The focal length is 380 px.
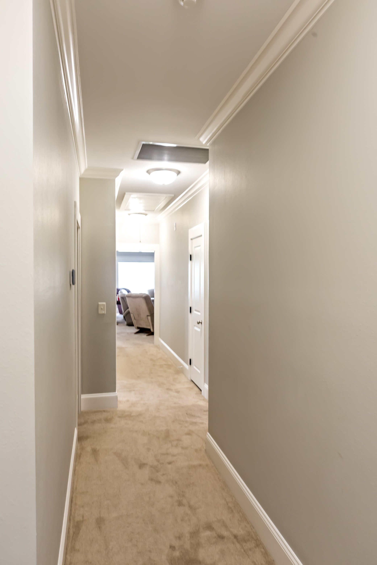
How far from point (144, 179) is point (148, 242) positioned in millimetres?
3129

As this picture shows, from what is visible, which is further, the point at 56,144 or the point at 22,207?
the point at 56,144

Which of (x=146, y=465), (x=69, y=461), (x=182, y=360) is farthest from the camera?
(x=182, y=360)

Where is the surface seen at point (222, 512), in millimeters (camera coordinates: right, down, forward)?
(199, 1362, 2248)

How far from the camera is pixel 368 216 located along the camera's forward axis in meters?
1.27

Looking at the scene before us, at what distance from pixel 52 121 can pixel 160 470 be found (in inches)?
93.7

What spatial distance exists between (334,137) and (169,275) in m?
5.30

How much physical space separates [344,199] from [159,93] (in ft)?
4.79

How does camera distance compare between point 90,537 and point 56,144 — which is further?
point 90,537

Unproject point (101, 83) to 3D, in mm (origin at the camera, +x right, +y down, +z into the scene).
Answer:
(-499, -1142, 2178)

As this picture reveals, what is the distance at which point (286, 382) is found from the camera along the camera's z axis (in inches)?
70.6

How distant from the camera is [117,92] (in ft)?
7.54

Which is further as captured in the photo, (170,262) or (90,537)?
(170,262)

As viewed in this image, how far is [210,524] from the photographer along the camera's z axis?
214 cm

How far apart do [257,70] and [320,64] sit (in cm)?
57

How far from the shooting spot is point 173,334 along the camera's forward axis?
20.4ft

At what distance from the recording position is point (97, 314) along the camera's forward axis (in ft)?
13.4

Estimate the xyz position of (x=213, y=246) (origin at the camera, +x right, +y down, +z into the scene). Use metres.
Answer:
(0.19, -0.27, 2.87)

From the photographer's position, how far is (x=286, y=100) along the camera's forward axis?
179 cm

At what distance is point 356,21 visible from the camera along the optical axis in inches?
52.1

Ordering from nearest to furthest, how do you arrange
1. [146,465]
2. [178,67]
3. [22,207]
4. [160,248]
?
[22,207], [178,67], [146,465], [160,248]

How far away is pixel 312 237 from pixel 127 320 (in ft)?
31.1

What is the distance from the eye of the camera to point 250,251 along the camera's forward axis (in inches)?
87.0
